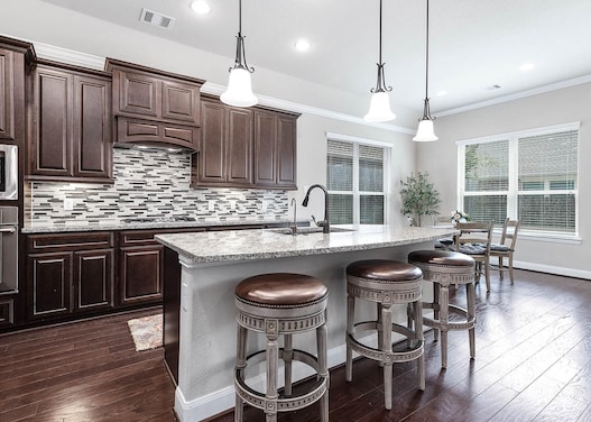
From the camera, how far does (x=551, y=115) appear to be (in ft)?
15.8

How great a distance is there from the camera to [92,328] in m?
2.90

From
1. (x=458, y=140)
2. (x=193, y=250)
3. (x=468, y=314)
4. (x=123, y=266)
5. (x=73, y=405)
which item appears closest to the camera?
(x=193, y=250)

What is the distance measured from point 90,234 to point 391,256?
276 centimetres

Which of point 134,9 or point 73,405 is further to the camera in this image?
point 134,9

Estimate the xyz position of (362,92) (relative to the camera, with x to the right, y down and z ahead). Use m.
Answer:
(1.22, -2.14, 5.57)

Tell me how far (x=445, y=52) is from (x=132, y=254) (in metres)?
4.37

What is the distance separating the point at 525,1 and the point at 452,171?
3.62 metres

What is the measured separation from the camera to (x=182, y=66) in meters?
3.96

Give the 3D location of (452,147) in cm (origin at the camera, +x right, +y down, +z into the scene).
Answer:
(315, -128, 615)

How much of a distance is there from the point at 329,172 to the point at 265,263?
3764 mm

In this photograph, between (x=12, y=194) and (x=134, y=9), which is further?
(x=134, y=9)

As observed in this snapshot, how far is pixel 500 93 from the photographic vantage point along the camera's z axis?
5247 mm

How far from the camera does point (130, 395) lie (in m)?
1.91

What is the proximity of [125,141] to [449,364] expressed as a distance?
357cm

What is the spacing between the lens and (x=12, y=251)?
2715mm

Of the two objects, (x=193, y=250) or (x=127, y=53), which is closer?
(x=193, y=250)

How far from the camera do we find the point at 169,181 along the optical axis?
3.96 meters

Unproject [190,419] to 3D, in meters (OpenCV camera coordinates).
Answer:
(-0.53, 1.05, 1.64)

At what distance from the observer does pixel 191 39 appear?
3790 millimetres

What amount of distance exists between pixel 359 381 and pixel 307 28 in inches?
136

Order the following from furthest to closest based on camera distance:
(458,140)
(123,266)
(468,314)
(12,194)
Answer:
(458,140), (123,266), (12,194), (468,314)

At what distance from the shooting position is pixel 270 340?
55.6 inches
